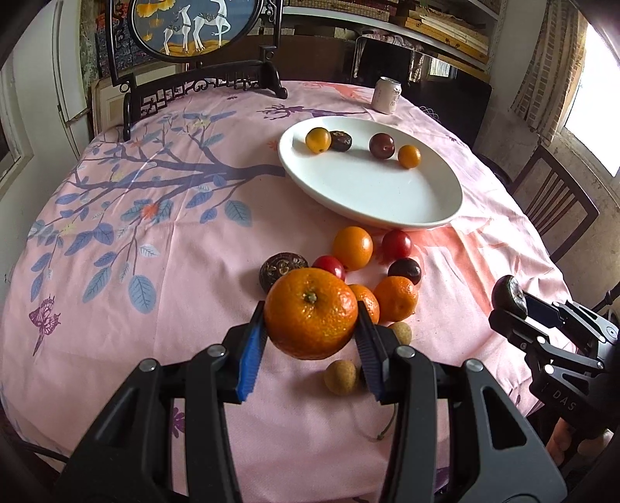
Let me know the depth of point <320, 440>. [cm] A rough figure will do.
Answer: 12 centimeters.
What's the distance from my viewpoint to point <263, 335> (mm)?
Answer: 102 millimeters.
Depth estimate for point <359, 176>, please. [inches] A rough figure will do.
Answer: 12 inches.
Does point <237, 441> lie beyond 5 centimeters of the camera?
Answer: Yep.
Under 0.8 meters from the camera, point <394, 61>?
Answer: Nope.
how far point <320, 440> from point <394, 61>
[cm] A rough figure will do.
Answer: 312 centimeters.
